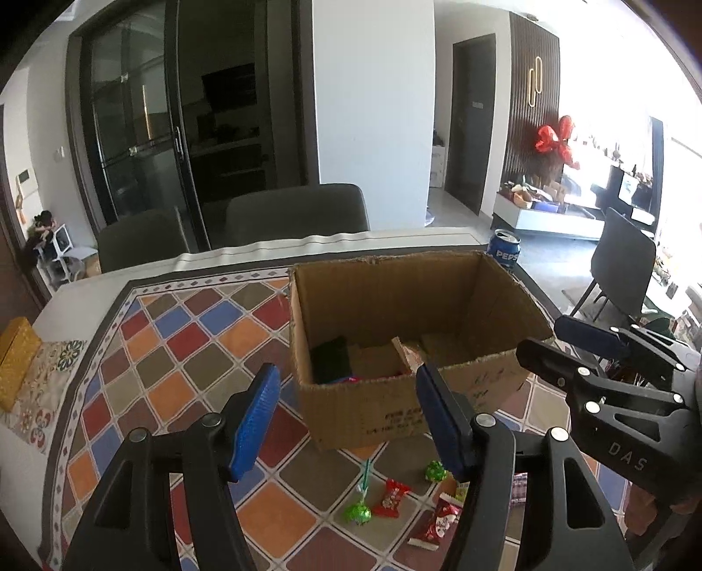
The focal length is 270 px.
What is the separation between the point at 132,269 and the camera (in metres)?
0.595

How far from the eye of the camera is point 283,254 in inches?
23.63

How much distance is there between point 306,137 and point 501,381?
4.229 feet

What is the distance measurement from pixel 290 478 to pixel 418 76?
5.028ft

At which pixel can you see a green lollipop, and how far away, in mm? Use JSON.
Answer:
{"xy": [358, 512], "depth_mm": 195}

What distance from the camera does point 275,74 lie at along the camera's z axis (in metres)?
1.023

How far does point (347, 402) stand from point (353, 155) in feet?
4.271

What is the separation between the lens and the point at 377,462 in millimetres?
257

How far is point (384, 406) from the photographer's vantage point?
19.8 centimetres

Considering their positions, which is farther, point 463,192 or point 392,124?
point 463,192

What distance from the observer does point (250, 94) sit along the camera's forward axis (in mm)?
2358

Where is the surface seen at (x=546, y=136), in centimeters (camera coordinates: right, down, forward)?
(182.4, -147.8, 162.2)

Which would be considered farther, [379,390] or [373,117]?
[373,117]

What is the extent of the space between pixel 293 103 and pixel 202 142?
235.0 cm

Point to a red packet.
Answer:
(435, 525)

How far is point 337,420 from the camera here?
0.204 m

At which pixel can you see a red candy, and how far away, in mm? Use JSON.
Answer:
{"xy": [391, 499], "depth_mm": 210}

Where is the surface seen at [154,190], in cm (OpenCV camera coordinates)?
(-117.9, -66.0, 124.1)

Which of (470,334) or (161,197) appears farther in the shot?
(161,197)

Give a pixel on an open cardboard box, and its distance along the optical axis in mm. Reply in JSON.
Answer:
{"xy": [395, 286], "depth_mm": 310}

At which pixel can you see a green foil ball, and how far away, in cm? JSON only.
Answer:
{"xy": [435, 471], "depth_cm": 22.5}

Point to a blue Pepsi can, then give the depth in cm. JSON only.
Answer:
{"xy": [507, 253], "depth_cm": 42.1}

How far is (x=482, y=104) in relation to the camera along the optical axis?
6.996 ft
